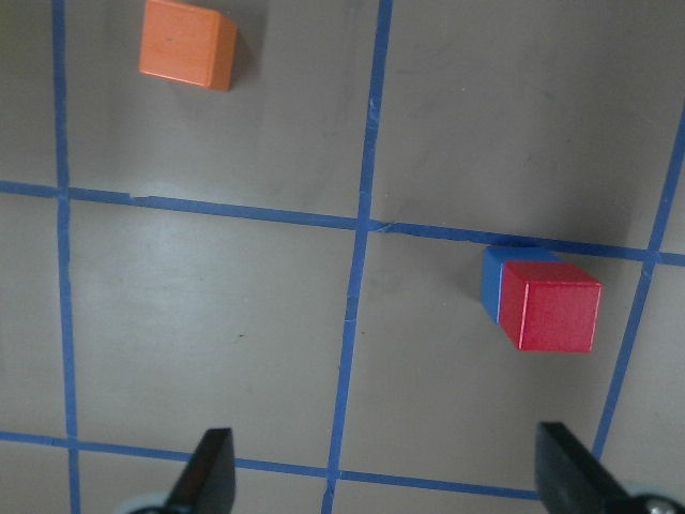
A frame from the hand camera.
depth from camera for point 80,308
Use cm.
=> 43.0
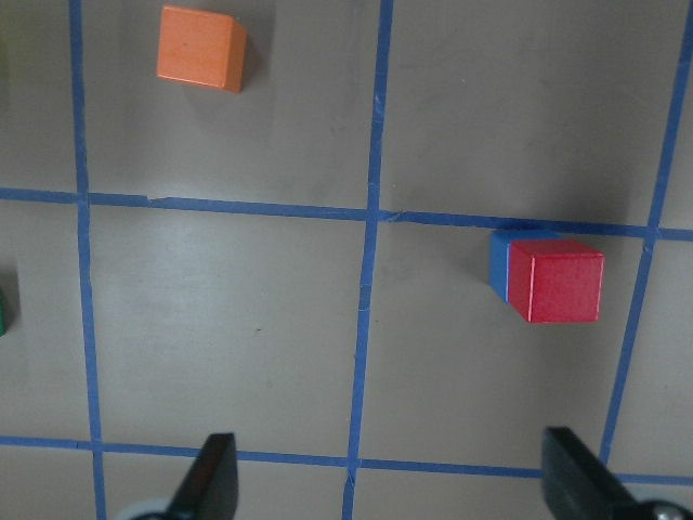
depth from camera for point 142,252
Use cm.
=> 43.5
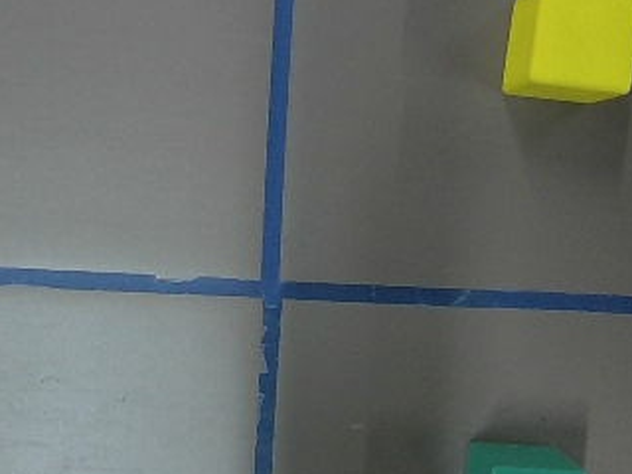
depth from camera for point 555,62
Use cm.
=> 45.4
